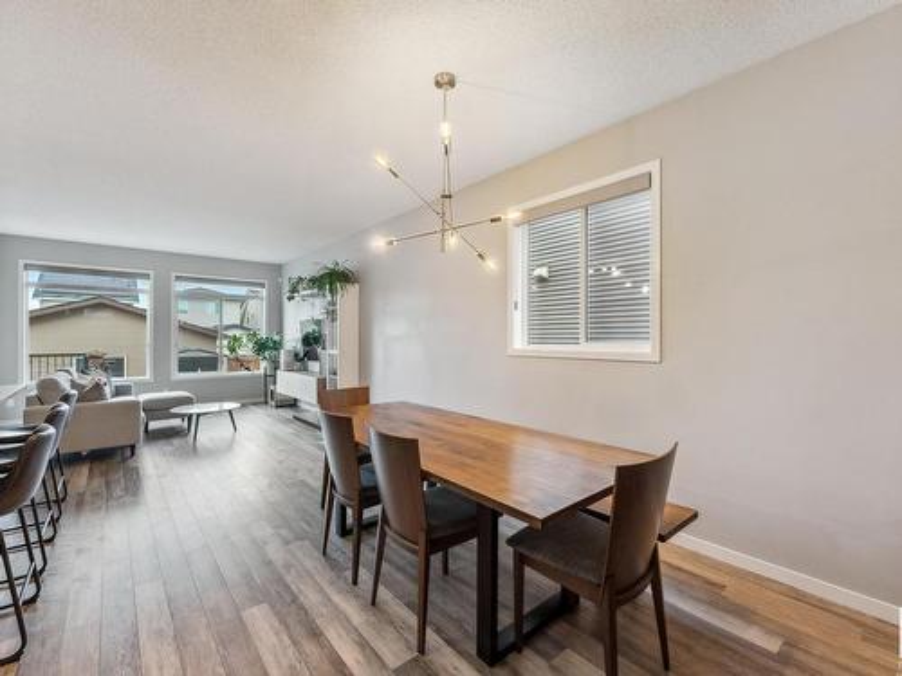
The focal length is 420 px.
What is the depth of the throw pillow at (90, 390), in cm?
413.3
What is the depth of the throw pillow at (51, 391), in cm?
374.5
